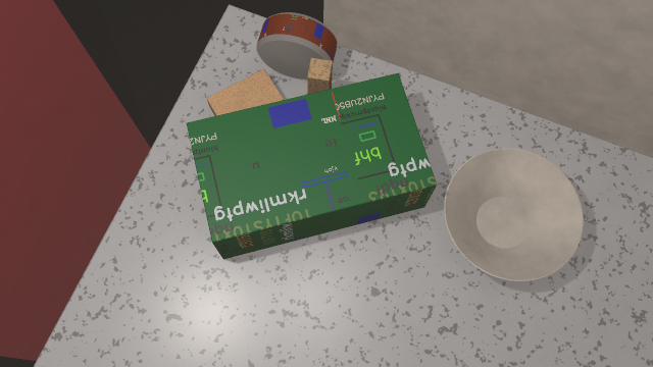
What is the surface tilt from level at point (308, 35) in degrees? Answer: Around 21°
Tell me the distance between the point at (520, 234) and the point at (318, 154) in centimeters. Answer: Around 23.4 cm
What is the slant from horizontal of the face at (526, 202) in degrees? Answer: Around 41°
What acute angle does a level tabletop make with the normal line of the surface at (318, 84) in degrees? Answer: Around 1°
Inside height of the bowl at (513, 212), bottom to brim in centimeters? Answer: Around 3.8 cm
